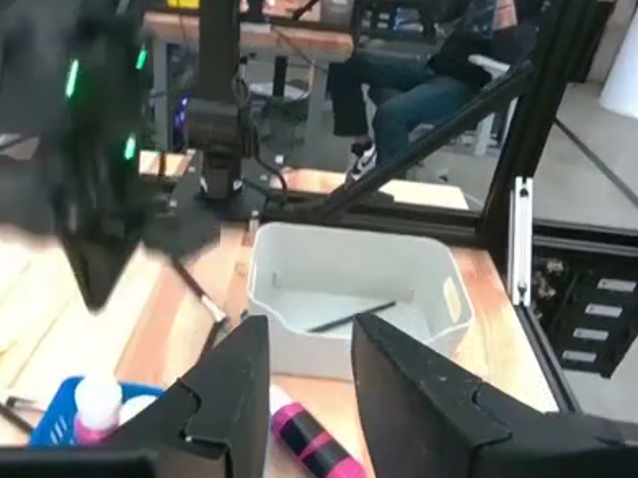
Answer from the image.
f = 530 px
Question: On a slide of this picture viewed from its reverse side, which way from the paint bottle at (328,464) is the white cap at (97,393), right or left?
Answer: Right

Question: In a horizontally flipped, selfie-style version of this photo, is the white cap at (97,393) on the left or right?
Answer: Right

